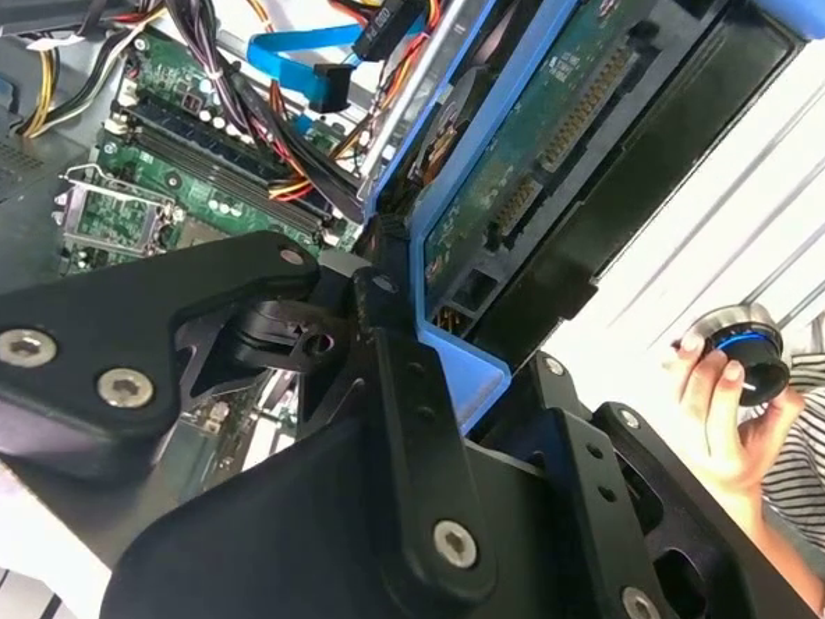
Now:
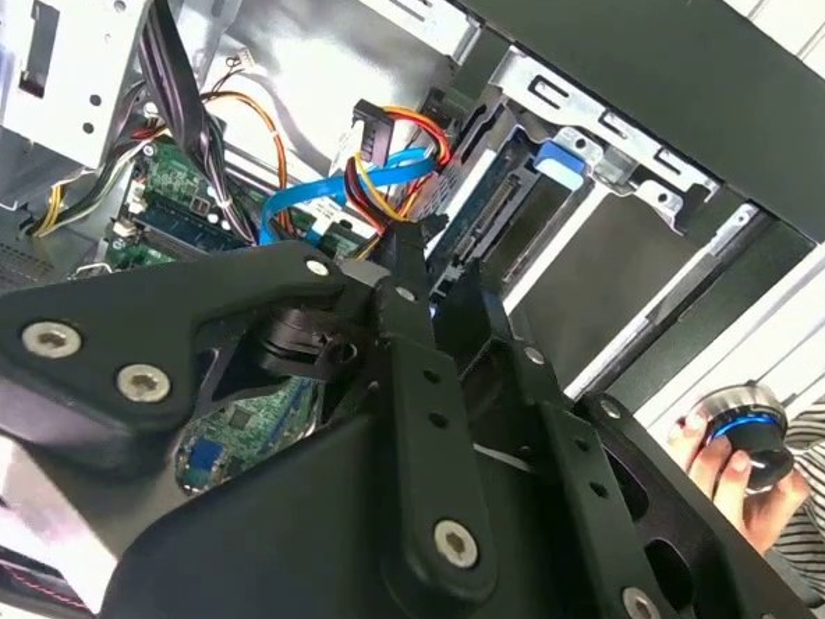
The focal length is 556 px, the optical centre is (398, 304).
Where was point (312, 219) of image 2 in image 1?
[302, 108]
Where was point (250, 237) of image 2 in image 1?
[240, 118]
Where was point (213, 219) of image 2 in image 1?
[205, 117]
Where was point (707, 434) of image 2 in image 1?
[703, 352]
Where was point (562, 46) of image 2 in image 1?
out of view
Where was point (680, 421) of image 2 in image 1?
[675, 344]
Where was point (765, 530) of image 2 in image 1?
[761, 449]
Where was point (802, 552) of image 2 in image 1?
[802, 505]
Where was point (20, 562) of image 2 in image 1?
hidden
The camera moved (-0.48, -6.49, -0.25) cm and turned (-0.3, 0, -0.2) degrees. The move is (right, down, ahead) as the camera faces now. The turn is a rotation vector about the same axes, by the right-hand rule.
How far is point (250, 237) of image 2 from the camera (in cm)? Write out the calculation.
In image 1: (240, 118)
Lens distortion: small
With the camera's turn undone = (240, 118) rotated by (0.3, 0, 0.2) degrees = (240, 114)
Disparity in y = 114 − 237 = -123 px
Pixels from centre = 114 − 304 = -190 px
Depth = (focal length × move down − pixels from centre × move ahead) ÷ disparity = (556 × (-6.49) − (-190) × (-0.25)) ÷ (-123) = (-3608.44 − 47.5) ÷ (-123) = -3655.94 ÷ (-123) = 29.7 cm
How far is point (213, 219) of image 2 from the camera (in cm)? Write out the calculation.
In image 1: (205, 117)
Lens distortion: small
With the camera's turn undone = (205, 117) rotated by (0.3, 0, 0.2) degrees = (205, 113)
Disparity in y = 113 − 219 = -106 px
Pixels from centre = 113 − 304 = -191 px
Depth = (focal length × move down − pixels from centre × move ahead) ÷ disparity = (556 × (-6.49) − (-191) × (-0.25)) ÷ (-106) = (-3608.44 − 47.75) ÷ (-106) = -3656.19 ÷ (-106) = 34.5 cm
